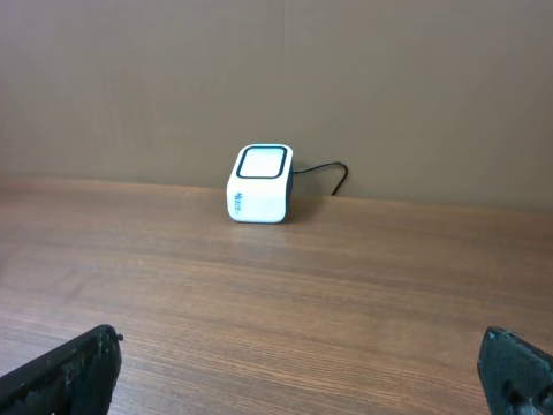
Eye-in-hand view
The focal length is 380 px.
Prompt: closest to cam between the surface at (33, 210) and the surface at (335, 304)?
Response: surface at (335, 304)

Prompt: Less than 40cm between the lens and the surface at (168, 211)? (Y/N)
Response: N

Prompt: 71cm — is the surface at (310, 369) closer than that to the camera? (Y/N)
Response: Y

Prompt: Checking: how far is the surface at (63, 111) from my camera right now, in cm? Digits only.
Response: 75.9

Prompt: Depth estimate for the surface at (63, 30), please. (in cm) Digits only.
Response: 68.4

